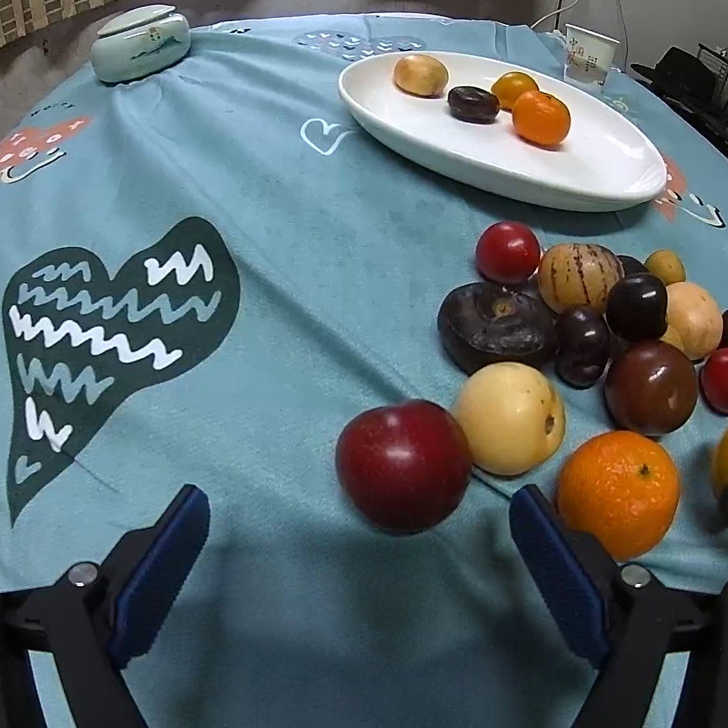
The red plum at pixel (403, 464) is roughly 38 millimetres across.
The camera sees the orange at pixel (618, 492) at a depth of 108 millimetres.
Relative to the camera, the pale yellow fruit at pixel (510, 418) sits at a depth of 120 millimetres.
In the depth comparison of the blue tablecloth at pixel (221, 177) and the red plum at pixel (403, 464), the closer one is the red plum.
